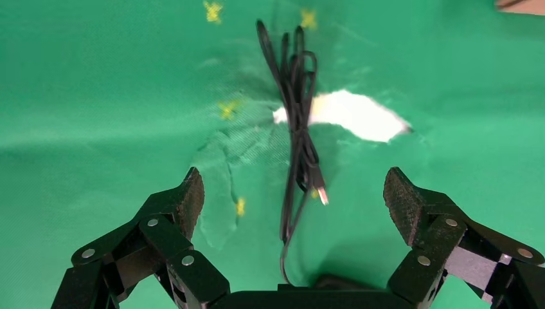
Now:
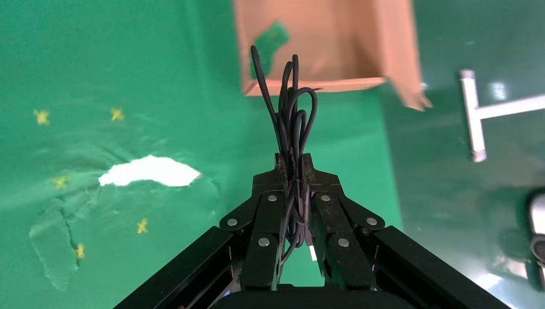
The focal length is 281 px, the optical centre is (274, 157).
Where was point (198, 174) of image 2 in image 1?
[402, 127]
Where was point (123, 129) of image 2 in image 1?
[313, 43]
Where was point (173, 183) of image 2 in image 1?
[368, 135]
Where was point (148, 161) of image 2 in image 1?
[341, 97]
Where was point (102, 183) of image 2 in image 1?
[276, 120]
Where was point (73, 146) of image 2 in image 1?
[248, 61]
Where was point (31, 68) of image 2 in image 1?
out of view
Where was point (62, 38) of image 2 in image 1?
out of view
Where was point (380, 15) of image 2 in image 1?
out of view
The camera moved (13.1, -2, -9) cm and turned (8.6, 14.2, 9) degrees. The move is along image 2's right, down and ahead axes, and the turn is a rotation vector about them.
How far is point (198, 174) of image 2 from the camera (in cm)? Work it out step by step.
Same point in image 1: (402, 127)
Lens distortion: small
With the camera's turn undone = (402, 127) rotated by (-8.6, -14.2, -9) degrees = (322, 157)
Shift in x = 322 - 198 = 124 px
Pixels from centre = 322 - 274 = 48 px
Depth = (focal length · move right - pixels from centre · move ahead) / shift = (281 · 13.1 - 48 · (-9)) / 124 = (3681.1 - (-432)) / 124 = 4113.1 / 124 = 33.2 cm
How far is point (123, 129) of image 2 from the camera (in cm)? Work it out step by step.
Same point in image 1: (313, 43)
Lens distortion: small
With the camera's turn undone = (313, 43) rotated by (-8.6, -14.2, -9) degrees = (229, 90)
Shift in x = 229 - 123 = 106 px
Pixels from centre = 229 - 274 = -45 px
Depth = (focal length · move right - pixels from centre · move ahead) / shift = (281 · 13.1 - (-45) · (-9)) / 106 = (3681.1 - 405) / 106 = 3276.1 / 106 = 30.9 cm
